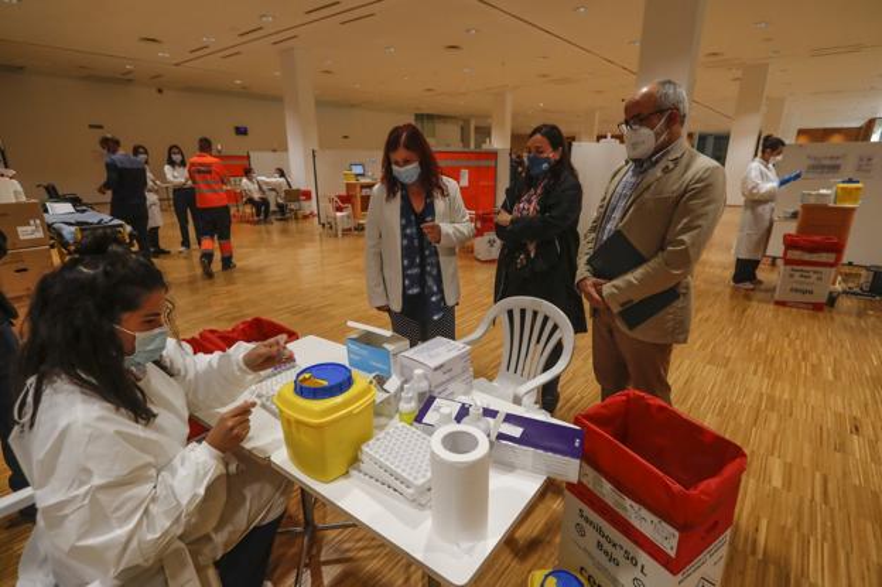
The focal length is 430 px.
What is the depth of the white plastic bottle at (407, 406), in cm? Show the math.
Edges: (411, 383), (406, 423)
Real size ~ 10.9 cm
Size in pixels = sqrt((411 - 406)**2 + (423 - 383)**2) = 40 px
Depth = focal length * real size / size in pixels = 430 * 10.9 / 40 = 117.2 cm
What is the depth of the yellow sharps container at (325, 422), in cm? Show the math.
Edges: (324, 362), (324, 482)
Real size ~ 27.0 cm
Size in pixels = 482 - 362 = 120 px
Depth = focal length * real size / size in pixels = 430 * 27.0 / 120 = 96.8 cm
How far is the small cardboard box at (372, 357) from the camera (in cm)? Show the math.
Edges: (345, 346), (408, 346)
Real size ~ 20.3 cm
Size in pixels = 408 - 345 = 63 px
Depth = focal length * real size / size in pixels = 430 * 20.3 / 63 = 138.6 cm
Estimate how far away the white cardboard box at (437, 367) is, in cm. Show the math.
Edges: (395, 367), (472, 367)
Real size ~ 22.4 cm
Size in pixels = 472 - 395 = 77 px
Depth = focal length * real size / size in pixels = 430 * 22.4 / 77 = 125.1 cm
